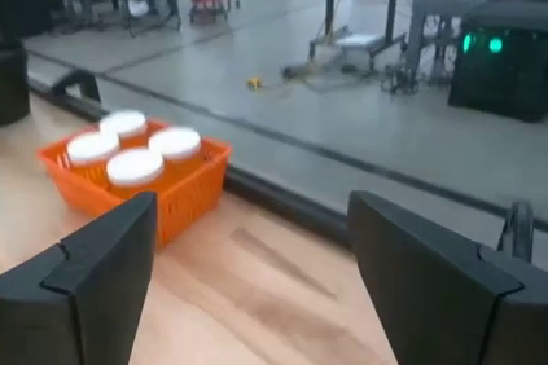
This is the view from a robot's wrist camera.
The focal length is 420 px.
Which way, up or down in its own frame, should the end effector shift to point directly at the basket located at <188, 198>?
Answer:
Down.
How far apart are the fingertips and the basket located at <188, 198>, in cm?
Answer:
Around 23.8 cm.
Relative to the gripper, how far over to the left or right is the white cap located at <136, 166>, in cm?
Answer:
7.2 cm to the left.
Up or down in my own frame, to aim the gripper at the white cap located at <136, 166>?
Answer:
Down.
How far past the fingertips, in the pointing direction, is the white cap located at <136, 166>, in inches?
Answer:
Around 8.2 in.
